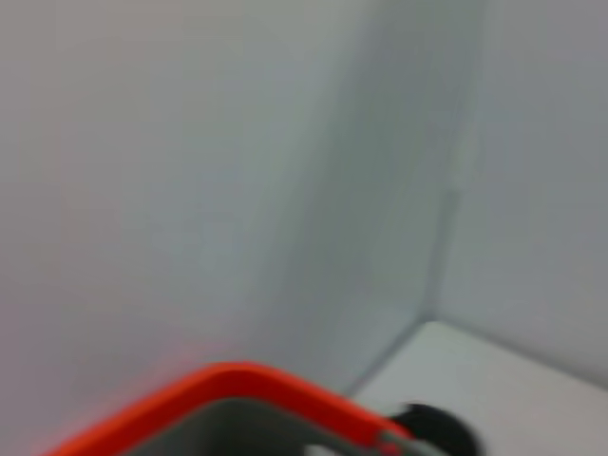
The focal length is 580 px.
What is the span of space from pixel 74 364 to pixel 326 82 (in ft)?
0.880

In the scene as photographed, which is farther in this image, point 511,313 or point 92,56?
point 511,313

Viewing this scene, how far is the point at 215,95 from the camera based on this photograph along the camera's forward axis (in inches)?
13.73

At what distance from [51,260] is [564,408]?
63.9cm

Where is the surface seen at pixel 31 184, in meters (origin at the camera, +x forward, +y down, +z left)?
(0.267, -0.022, 0.121)

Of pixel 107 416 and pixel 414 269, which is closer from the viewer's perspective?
pixel 107 416

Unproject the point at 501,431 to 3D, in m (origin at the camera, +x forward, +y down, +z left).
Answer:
(0.650, 0.223, -0.227)

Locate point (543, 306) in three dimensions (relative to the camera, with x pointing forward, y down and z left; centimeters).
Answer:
(77.1, 9.9, -32.5)

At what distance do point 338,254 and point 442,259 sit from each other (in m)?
0.318

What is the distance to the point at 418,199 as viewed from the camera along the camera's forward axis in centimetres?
67.6

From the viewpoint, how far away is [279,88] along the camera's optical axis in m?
0.399

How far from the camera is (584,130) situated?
0.681m

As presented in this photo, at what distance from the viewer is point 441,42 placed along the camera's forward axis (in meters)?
0.598

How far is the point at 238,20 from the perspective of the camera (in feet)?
1.137

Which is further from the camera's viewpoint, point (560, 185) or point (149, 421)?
point (560, 185)

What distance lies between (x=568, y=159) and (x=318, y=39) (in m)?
0.419

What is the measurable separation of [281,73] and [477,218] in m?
0.463

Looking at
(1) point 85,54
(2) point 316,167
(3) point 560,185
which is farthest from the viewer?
(3) point 560,185

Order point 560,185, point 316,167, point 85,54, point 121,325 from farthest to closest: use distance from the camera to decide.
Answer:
point 560,185 > point 316,167 > point 121,325 > point 85,54

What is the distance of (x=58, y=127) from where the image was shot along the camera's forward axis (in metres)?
0.269

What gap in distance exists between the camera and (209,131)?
353mm

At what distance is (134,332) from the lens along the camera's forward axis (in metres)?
0.348

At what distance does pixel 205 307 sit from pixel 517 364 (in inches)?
20.89
